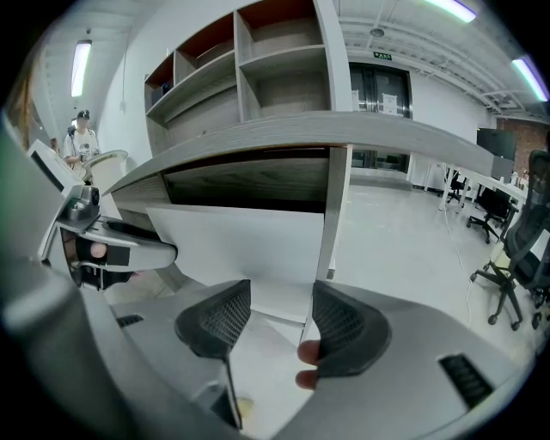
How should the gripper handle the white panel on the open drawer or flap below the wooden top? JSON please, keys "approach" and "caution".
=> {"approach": "line up with the panel's edge and move it slowly along the way it opens", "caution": "don't force it or knock the wooden frame, and keep clear of the person's fingers"}
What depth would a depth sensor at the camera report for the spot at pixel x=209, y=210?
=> 3.9 inches
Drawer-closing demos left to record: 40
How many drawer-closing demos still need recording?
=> 40 demos
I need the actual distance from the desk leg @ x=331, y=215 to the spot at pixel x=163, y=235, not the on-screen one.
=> 7.5 inches
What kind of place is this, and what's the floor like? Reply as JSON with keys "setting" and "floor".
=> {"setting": "indoor office or workspace", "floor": "smooth, light-coloured"}
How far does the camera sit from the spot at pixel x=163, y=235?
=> 5.3 inches
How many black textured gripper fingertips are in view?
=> Two
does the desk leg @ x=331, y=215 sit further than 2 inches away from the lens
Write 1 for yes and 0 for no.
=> 1
